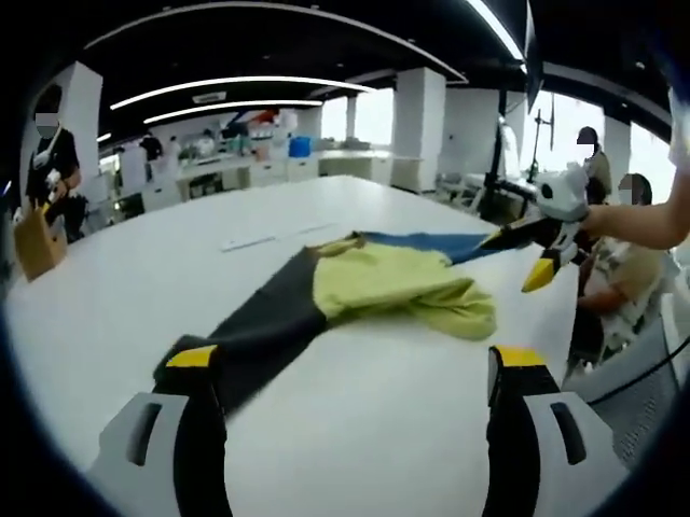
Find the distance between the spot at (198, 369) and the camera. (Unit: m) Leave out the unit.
0.066
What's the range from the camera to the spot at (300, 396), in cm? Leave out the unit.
18.4
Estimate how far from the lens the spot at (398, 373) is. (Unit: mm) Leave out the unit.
213
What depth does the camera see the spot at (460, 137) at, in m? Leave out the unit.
4.045
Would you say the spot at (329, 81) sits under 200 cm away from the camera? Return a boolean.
False
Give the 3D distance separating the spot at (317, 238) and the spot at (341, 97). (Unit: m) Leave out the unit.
6.734
